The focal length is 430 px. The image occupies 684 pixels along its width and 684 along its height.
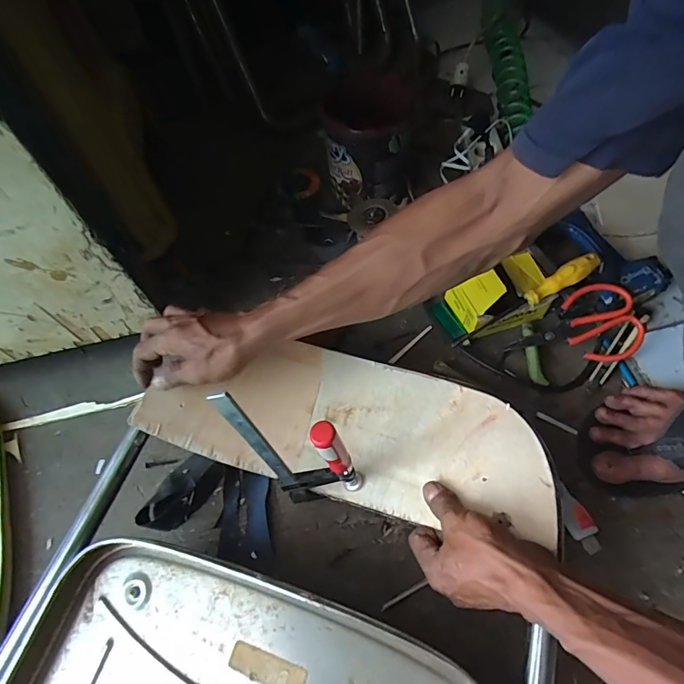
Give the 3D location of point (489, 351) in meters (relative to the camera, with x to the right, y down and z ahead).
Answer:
(0.201, 0.013, 0.592)

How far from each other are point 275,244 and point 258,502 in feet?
1.317

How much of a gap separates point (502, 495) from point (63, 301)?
1.634ft

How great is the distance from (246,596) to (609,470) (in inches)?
15.41

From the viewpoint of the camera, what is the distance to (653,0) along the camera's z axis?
0.237m

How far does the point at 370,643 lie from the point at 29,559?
0.375 m

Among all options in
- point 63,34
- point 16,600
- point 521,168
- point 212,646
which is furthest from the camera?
point 63,34

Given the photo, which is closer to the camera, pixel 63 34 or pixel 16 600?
pixel 16 600

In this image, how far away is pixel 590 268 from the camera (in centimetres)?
55.7

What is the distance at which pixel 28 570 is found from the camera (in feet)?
1.507

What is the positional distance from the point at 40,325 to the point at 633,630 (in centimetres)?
60.6

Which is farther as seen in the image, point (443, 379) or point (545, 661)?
point (443, 379)

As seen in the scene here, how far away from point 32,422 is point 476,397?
54.5cm

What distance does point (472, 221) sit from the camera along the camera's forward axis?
1.199 ft

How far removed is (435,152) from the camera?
79.0 centimetres

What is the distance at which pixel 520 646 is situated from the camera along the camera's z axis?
0.394 meters

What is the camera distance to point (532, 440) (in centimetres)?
40.7

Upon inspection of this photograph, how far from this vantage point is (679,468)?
0.445 meters

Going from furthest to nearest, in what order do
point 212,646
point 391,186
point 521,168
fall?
point 391,186
point 212,646
point 521,168

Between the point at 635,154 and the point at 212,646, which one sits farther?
the point at 212,646

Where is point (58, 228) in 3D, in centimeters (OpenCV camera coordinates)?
(-26.1, -10.5, 40.1)

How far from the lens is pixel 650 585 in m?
0.428

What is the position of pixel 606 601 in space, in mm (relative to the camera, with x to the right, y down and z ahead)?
(168, 165, 276)
